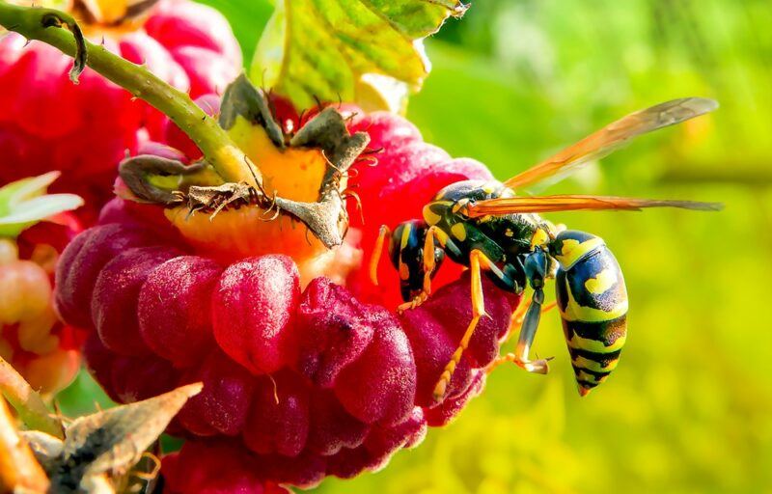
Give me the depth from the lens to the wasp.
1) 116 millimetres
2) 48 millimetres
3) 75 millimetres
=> 3
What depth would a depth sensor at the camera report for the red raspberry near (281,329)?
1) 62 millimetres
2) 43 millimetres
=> 1
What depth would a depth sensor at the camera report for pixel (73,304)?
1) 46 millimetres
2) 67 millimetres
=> 2
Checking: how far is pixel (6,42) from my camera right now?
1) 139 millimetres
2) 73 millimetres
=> 2
